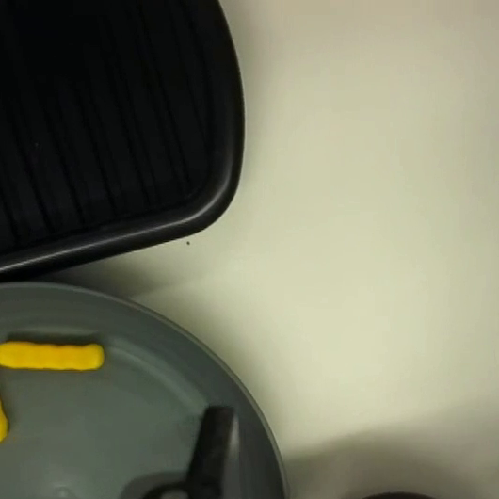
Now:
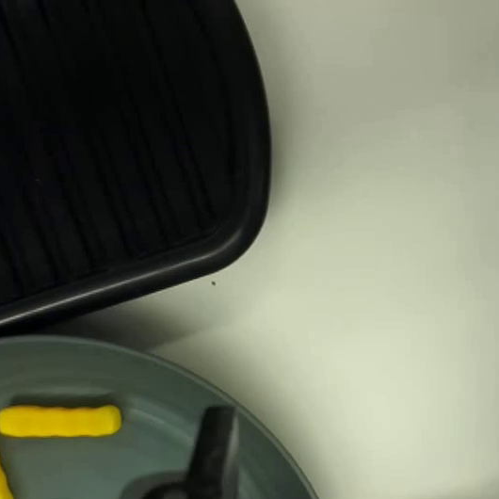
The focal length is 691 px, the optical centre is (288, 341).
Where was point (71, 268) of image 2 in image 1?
[63, 223]
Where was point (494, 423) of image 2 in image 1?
[423, 373]
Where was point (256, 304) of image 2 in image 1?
[225, 262]
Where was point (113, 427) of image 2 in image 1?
[97, 363]
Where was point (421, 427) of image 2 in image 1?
[362, 374]
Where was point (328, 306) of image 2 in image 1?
[287, 267]
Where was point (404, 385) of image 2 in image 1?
[349, 338]
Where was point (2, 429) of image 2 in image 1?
out of view
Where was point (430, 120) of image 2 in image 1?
[383, 111]
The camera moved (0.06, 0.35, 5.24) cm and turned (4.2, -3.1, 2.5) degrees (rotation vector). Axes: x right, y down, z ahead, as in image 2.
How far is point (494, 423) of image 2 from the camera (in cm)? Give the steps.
Match in image 1: (423, 373)
Lens distortion: small
Corrected for the turn = (423, 373) rotated by (-4.2, 3.1, -2.5) degrees = (466, 418)
Parallax in x = 466 - 494 = -28 px
Pixels from centre = 466 - 288 = 178 px
Depth = (focal length · move right - pixels from centre · move ahead) / parallax = (691 · 0.06 - 178 · 5.24) / (-28) = (41.46 - 932.72) / (-28) = -891.26 / (-28) = 31.8 cm
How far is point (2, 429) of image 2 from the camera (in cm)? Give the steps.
Match in image 1: out of view, so can't triangulate
Estimated depth ≈ 31.2 cm
